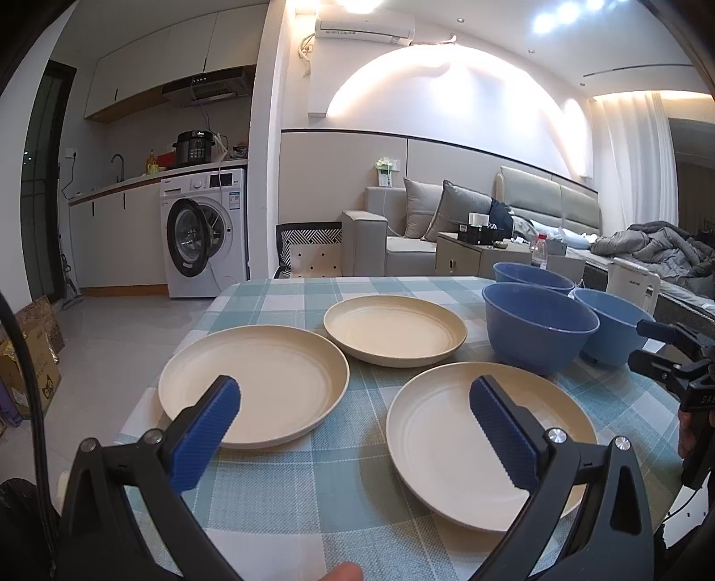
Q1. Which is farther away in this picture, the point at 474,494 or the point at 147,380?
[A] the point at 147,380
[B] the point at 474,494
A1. A

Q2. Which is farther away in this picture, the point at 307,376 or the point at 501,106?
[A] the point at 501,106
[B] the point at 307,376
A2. A

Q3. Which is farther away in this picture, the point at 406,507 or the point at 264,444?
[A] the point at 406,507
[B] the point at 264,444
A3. B

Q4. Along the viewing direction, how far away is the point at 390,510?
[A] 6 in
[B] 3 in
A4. A

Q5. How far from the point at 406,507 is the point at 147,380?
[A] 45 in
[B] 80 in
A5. A

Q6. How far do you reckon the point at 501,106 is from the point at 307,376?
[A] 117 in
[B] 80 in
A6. A

